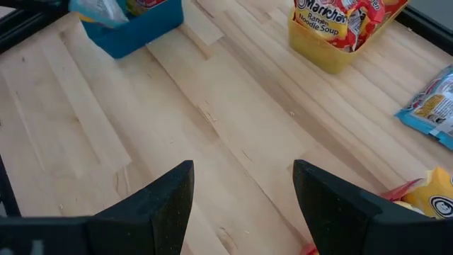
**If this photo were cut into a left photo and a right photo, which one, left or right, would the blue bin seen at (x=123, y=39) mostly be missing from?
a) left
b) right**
b) right

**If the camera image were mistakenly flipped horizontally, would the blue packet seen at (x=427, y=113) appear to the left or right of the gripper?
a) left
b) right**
a) left

